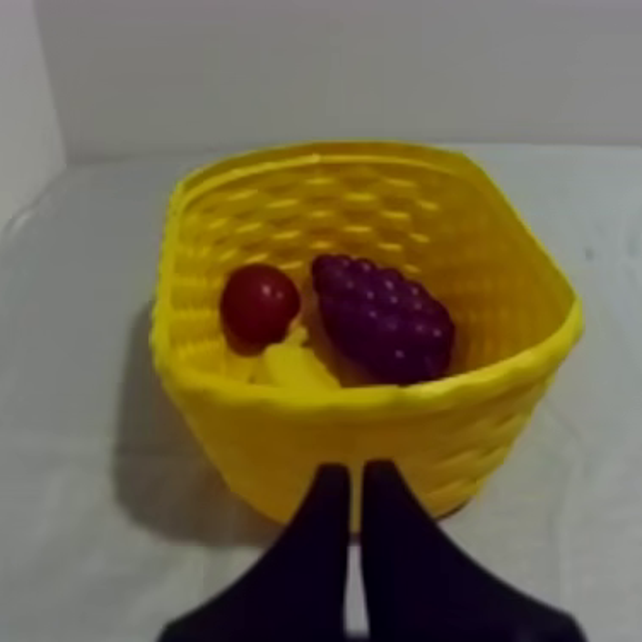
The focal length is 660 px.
Not the pixel distance, the real one: how far is the basket at pixel (484, 410) from the small red fruit at pixel (260, 304), in millimetres? Tell me briefly. approx 194 mm
Ignore everything else; how wide is the small red fruit, in millimetres? Tell me briefly. The small red fruit: about 50 mm.
I'd like the distance from the camera to the small red fruit. (in millimetres) Tell me briefly. 413 mm.
